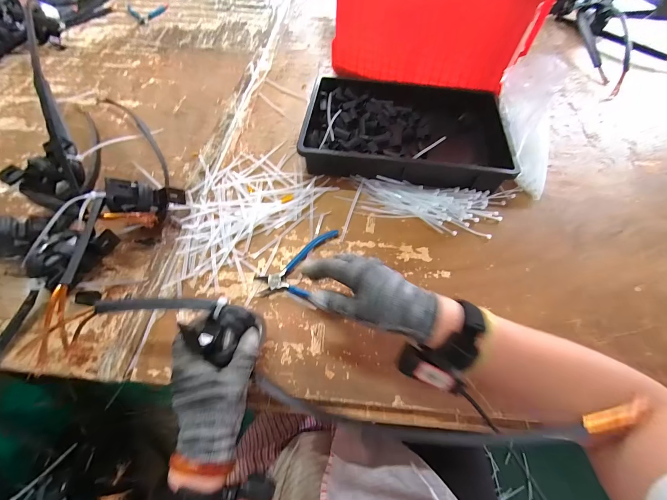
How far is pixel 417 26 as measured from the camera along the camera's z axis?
58.8 cm

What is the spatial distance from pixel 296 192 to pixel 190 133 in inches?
10.52

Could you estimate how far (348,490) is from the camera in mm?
398

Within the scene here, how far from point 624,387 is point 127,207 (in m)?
0.582

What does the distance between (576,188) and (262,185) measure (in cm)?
57.8

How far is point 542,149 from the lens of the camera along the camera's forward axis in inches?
21.18

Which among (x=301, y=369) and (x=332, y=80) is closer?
(x=301, y=369)

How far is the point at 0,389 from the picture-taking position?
2.126ft

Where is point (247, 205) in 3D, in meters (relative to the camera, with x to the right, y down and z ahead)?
(-0.142, -0.074, 0.493)

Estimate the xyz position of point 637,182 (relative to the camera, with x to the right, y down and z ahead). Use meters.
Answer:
(0.574, -0.127, 0.560)

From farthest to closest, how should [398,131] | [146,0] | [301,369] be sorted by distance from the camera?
[146,0]
[398,131]
[301,369]

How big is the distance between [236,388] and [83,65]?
888 millimetres

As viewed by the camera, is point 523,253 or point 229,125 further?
point 229,125

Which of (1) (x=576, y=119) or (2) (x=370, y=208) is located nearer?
(2) (x=370, y=208)

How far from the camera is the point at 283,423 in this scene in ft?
1.523

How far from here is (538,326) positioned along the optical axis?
41.1 centimetres

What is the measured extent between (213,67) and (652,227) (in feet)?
3.134

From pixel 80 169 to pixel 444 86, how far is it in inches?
27.61

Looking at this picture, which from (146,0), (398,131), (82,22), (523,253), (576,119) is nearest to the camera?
(523,253)

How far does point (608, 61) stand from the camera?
742 mm

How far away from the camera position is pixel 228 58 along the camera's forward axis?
75.6 cm

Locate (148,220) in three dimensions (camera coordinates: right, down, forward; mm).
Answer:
(-273, -44, 437)

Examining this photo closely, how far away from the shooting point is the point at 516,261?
0.462 metres
